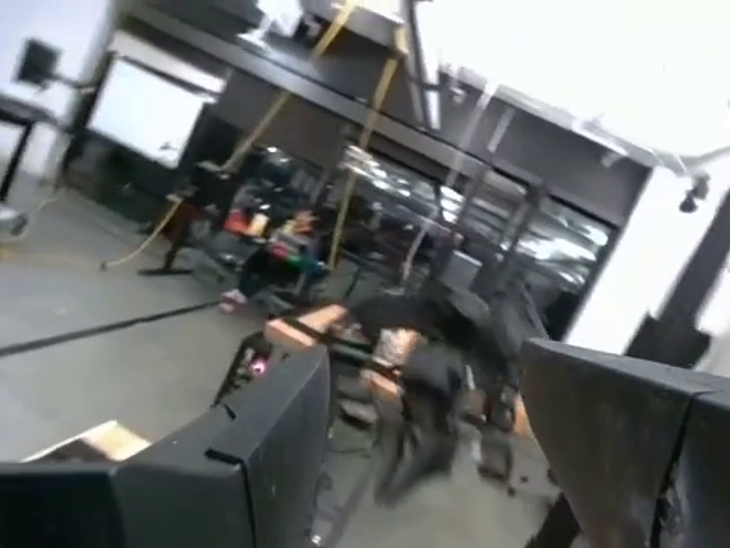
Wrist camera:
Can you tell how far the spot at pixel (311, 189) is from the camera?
3.98 meters

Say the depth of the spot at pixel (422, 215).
3.79 meters

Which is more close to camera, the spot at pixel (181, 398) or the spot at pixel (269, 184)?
the spot at pixel (181, 398)

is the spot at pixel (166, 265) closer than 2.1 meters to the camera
nope

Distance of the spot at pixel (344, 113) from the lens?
3.95 meters

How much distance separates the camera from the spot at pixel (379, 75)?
3.92 meters

